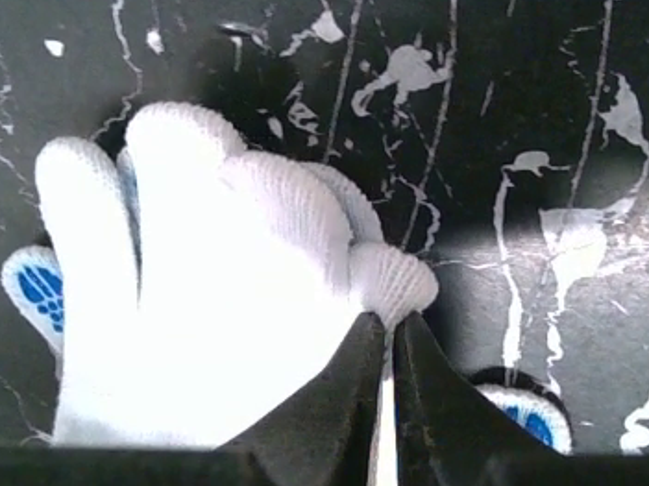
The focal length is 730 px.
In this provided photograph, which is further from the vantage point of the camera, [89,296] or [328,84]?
[89,296]

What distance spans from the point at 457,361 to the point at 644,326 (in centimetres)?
4.5

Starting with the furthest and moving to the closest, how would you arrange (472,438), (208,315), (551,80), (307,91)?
(208,315)
(307,91)
(551,80)
(472,438)

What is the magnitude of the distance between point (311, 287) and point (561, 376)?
6.3 cm

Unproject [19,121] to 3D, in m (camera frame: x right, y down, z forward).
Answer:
(-0.074, -0.030, 0.185)

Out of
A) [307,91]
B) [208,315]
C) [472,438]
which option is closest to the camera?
[472,438]

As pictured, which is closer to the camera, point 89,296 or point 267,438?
point 267,438

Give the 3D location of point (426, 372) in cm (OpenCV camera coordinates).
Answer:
(1.5, 1.9, 10.4)

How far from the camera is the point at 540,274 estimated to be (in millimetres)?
153

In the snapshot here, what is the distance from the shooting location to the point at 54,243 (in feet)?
0.61

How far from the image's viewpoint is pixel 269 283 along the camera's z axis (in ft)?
0.53

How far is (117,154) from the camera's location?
0.18 m

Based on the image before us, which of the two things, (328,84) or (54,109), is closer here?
(328,84)

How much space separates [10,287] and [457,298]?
0.432 feet

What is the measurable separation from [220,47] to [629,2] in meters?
0.08

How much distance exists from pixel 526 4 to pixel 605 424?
102 millimetres

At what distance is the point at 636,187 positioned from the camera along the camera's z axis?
13.4 cm

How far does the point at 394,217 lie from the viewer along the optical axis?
159mm

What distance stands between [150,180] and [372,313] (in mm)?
59

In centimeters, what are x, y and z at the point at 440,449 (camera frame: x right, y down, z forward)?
(1.2, 2.2, 7.6)

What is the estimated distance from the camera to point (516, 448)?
0.253ft

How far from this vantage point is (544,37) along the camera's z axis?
0.413 feet

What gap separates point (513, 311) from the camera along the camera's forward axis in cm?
16.1
